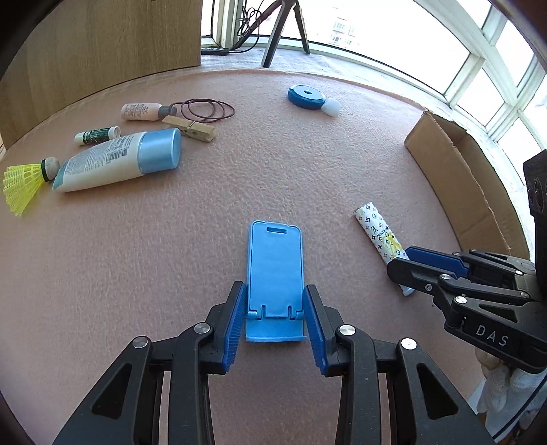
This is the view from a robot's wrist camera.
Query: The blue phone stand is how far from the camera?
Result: 12.7 cm
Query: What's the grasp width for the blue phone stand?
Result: 3.6 cm
